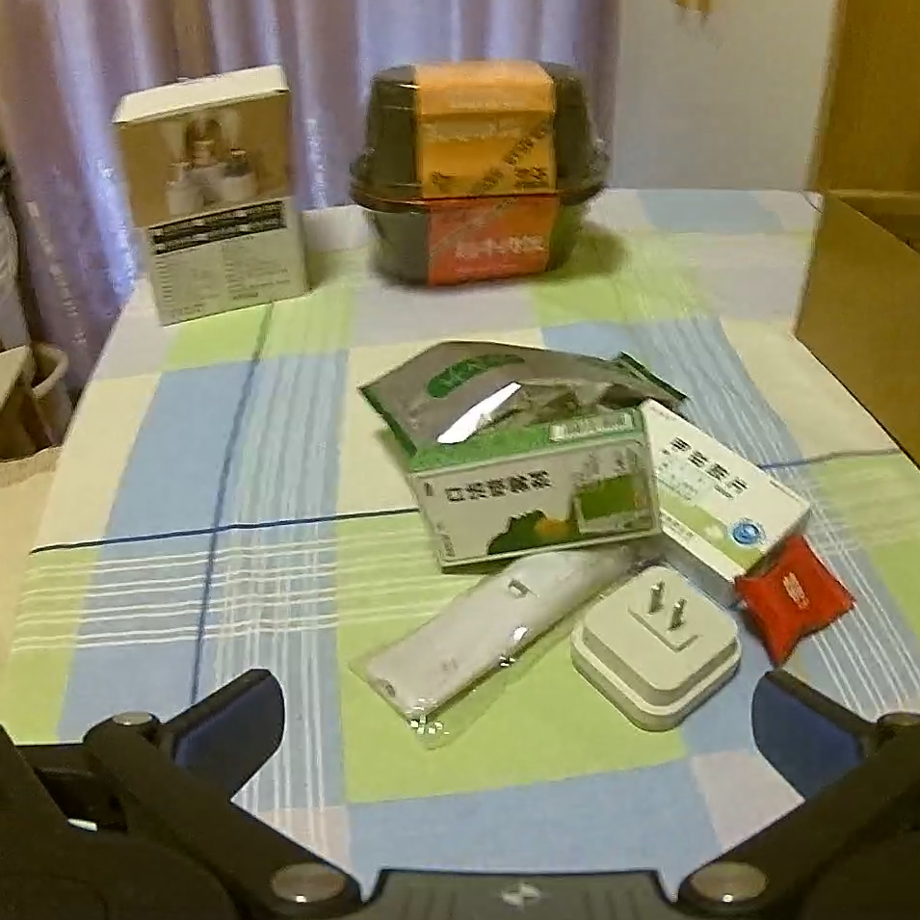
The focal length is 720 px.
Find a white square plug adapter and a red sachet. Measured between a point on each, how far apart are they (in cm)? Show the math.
White square plug adapter: pixel (657, 649), depth ≈ 30.2 cm
Red sachet: pixel (792, 598), depth ≈ 33.0 cm
Difference across the image ≈ 7.4 cm
Depth difference = 33.0 - 30.2 = 2.8 cm
Straight-line distance = √(difference across the image² + depth difference²) = √(7.4² + 2.8²) = 7.9 cm
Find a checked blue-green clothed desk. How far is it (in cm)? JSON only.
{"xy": [169, 505], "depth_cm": 39.8}
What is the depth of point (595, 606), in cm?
32.0
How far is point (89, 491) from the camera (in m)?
0.40
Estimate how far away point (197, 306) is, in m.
0.53
